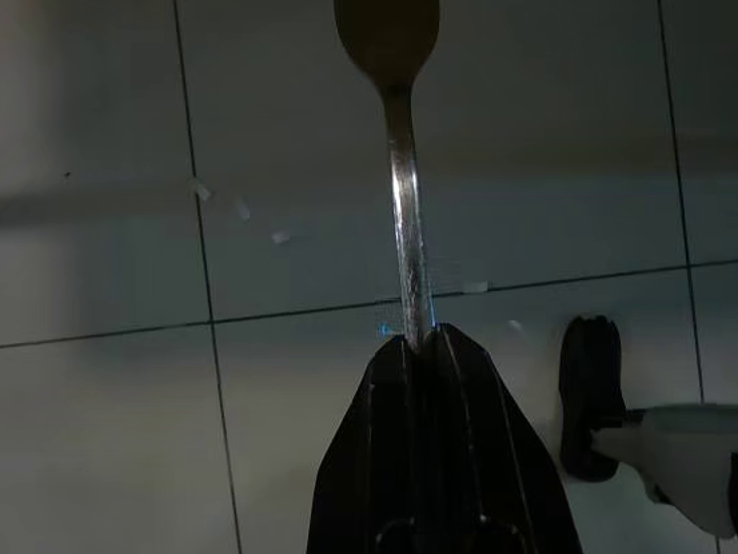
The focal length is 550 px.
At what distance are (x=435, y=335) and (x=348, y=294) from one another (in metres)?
0.513

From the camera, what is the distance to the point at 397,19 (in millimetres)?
114

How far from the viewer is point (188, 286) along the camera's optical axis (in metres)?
0.603

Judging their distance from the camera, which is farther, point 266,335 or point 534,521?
point 266,335

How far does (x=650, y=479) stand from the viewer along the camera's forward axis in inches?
20.31

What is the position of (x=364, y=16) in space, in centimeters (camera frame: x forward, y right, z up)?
(11.6, -0.1, 5.6)

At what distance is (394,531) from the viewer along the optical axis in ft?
0.216

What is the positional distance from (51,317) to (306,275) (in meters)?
0.273

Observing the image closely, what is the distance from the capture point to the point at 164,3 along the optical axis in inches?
23.94

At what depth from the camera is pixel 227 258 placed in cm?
60.7

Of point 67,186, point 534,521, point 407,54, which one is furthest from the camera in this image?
point 67,186

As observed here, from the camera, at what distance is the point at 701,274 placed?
639 millimetres

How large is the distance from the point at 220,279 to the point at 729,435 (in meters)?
0.489

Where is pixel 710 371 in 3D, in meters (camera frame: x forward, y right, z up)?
(0.633, 0.405, -0.112)

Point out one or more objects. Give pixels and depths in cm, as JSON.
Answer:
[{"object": "fork", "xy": [397, 158], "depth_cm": 10.9}]

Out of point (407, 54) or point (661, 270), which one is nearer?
point (407, 54)

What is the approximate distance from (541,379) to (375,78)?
0.566 m

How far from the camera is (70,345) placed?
0.589 meters
